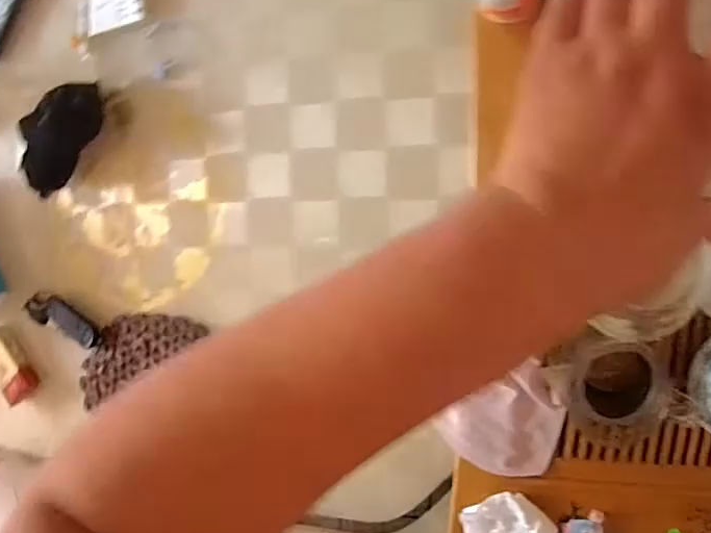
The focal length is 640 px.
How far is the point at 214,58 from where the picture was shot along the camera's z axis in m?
0.598

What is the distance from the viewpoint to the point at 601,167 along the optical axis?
184 mm

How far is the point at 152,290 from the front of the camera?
650 millimetres

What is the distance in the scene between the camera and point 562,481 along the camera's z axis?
494 mm

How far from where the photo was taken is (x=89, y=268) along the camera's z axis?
67.0cm

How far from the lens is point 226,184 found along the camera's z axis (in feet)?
2.020

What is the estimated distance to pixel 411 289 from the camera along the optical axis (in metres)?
0.191

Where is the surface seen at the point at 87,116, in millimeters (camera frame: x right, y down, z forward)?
(-273, -156, 604)

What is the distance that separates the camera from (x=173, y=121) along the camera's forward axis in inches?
24.34

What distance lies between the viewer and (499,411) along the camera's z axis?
1.627ft
